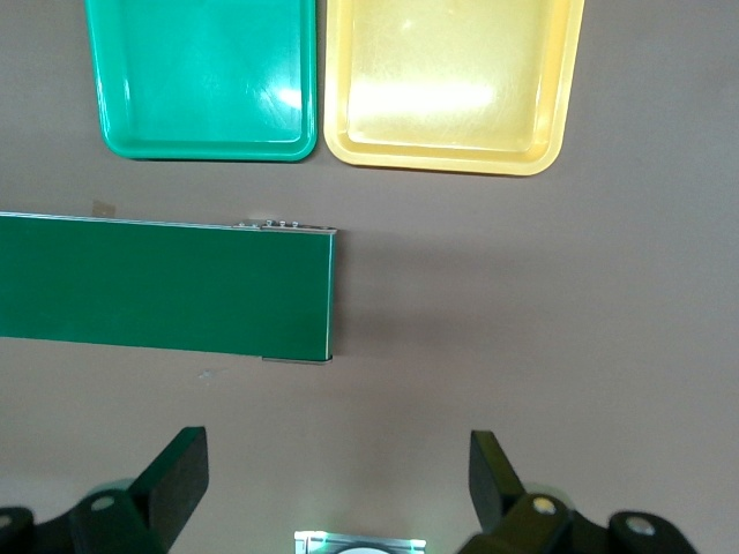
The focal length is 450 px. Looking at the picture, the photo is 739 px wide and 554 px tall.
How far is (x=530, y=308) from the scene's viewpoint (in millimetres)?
566

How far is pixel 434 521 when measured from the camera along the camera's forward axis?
65.7cm

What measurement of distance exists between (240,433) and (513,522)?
60.3 cm

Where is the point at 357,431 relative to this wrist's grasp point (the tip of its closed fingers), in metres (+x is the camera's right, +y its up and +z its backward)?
(-0.010, -0.153, -0.460)

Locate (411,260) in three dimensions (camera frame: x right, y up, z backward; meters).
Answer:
(0.049, 0.023, -0.558)

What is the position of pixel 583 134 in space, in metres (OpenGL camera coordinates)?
(0.243, 0.166, -0.510)

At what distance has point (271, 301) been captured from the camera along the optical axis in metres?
0.51

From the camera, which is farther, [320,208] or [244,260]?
[320,208]

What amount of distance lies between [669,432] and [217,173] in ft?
2.24

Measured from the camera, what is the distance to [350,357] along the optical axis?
59.6cm

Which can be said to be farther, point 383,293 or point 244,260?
point 383,293

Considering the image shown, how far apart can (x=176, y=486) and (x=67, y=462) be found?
0.71 m

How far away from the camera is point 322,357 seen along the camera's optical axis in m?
0.53

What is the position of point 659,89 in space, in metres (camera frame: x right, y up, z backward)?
(0.321, 0.212, -0.494)

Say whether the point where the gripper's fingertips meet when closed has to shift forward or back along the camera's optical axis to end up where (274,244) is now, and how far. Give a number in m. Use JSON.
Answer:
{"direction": "forward", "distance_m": 0.329}

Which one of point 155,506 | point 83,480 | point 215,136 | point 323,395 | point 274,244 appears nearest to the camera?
point 155,506

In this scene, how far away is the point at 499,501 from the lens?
0.376 feet

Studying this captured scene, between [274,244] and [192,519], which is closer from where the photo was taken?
[274,244]

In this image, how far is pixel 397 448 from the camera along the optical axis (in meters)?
0.63

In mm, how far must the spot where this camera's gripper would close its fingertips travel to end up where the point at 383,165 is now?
396

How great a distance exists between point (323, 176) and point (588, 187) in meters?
0.31

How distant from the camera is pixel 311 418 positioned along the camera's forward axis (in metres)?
0.62

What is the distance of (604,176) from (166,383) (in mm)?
629

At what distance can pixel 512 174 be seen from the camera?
20.67 inches

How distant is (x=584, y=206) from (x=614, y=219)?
4.1 cm

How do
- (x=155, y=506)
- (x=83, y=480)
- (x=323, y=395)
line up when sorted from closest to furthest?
(x=155, y=506) < (x=323, y=395) < (x=83, y=480)

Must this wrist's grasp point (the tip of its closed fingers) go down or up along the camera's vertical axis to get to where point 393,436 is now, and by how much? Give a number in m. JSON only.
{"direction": "down", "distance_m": 0.161}
